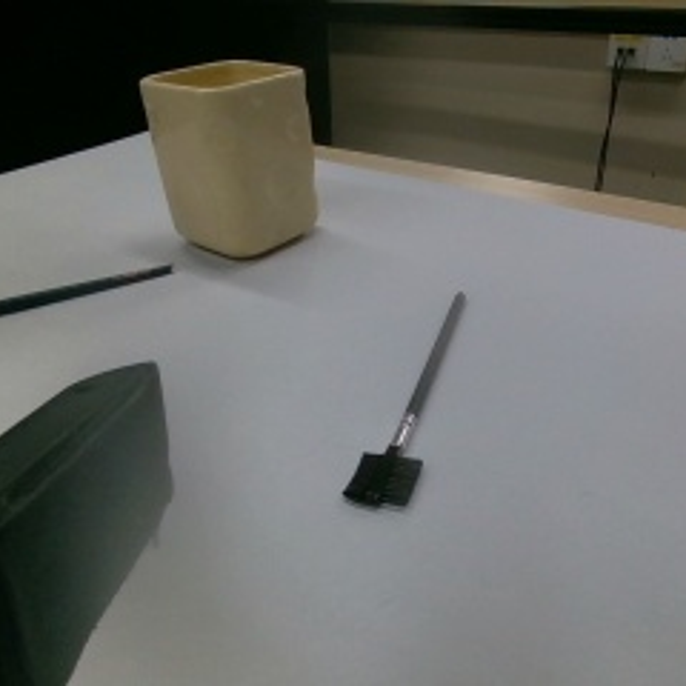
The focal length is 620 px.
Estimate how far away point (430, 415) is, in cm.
27.3
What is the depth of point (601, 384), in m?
0.289
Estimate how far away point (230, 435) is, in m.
0.267
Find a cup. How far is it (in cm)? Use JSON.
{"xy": [227, 118], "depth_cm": 36.0}
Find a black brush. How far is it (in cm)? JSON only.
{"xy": [384, 478], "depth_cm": 23.8}
